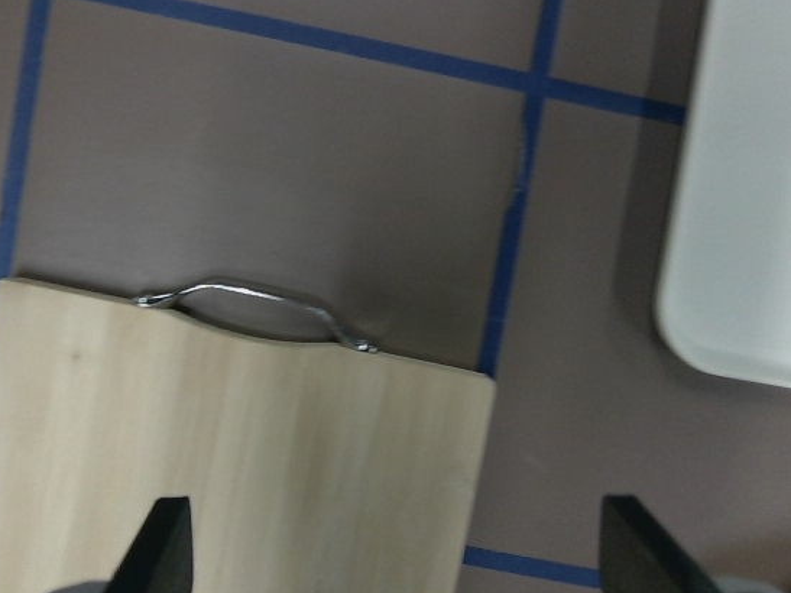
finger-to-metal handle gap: 171 mm
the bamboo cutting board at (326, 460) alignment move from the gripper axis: 19 mm left; 50 mm down
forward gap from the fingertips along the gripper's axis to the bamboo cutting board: 157 mm
